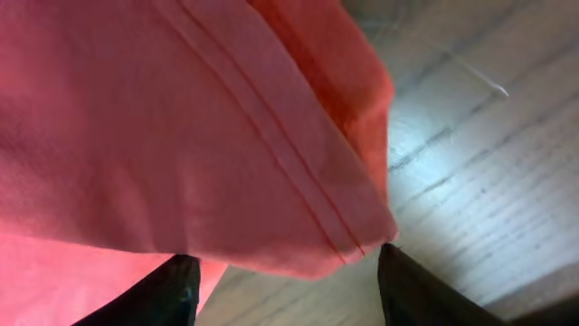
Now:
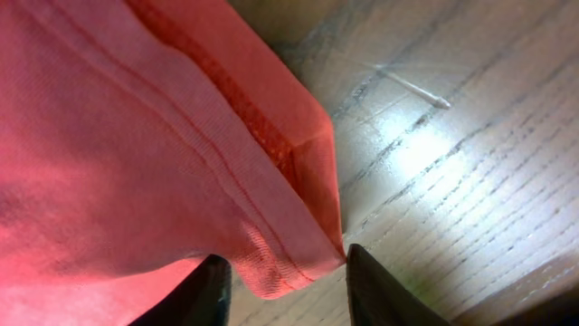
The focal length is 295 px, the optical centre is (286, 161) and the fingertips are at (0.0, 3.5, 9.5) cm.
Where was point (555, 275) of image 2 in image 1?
[574, 278]
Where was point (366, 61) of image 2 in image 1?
[434, 42]
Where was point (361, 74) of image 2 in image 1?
[428, 54]
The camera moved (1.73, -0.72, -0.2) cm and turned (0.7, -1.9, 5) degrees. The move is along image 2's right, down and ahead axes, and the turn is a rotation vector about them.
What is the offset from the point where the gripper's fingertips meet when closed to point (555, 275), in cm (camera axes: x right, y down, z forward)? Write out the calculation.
Same point in image 1: (574, 278)
Lens distortion: small
Without the rotation = (574, 278) rotated by (-0.7, 1.9, -5) degrees = (605, 259)
Shift in x = 605 − 555 = 50 px
Pixels from centre = 605 − 286 = 319 px
Depth = (focal length × move right − pixels from centre × move ahead) ÷ shift = (295 × 1.73 − 319 × (-0.2)) ÷ 50 = (510.35 − (-63.8)) ÷ 50 = 574.15 ÷ 50 = 11.5 cm
Right of the camera = (x − centre x) × depth ÷ focal length = (555 − 286) × 11.5 ÷ 295 = 10.5 cm
Down from the camera = (y − centre y) × depth ÷ focal length = (275 − 161) × 11.5 ÷ 295 = 4.4 cm
Offset = (right, down, depth) − fingertips = (10.5, 4.4, 11.5) − (0.0, 3.5, 9.5) = (10.5, 0.9, 2.0) cm
Is that point where the fingertips would close? no
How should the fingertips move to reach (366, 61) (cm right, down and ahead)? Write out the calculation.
Same point in image 1: (434, 42)
Lens distortion: small
Without the rotation = (434, 42) rotated by (-0.7, 1.9, -5) degrees = (435, 31)
Shift in x = 435 − 366 = 69 px
Pixels from centre = 435 − 286 = 149 px
Depth = (focal length × move right − pixels from centre × move ahead) ÷ shift = (295 × 1.73 − 149 × (-0.2)) ÷ 69 = (510.35 − (-29.8)) ÷ 69 = 540.15 ÷ 69 = 7.8 cm
Right of the camera = (x − centre x) × depth ÷ focal length = (366 − 286) × 7.8 ÷ 295 = 2.1 cm
Down from the camera = (y − centre y) × depth ÷ focal length = (61 − 161) × 7.8 ÷ 295 = -2.6 cm
Offset = (right, down, depth) − fingertips = (2.1, -2.6, 7.8) − (0.0, 3.5, 9.5) = (2.1, -6.1, -1.7) cm
Is that point where the fingertips would close? no
